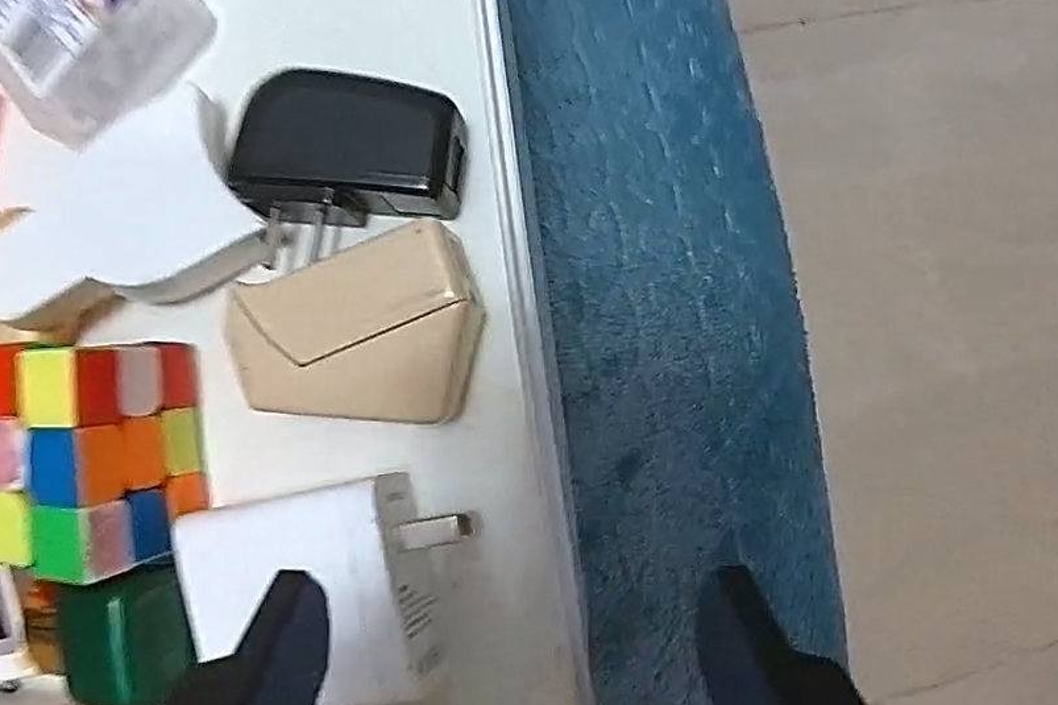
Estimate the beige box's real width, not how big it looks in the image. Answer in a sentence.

The span of the beige box from edge to edge is 4.2 cm.

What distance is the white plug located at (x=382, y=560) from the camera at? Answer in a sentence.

The camera is separated from the white plug located at (x=382, y=560) by 18.2 cm.

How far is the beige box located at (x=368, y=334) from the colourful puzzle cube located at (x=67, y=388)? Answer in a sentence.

Measured in 3D, the distance from the beige box located at (x=368, y=334) to the colourful puzzle cube located at (x=67, y=388) is 7.3 cm.

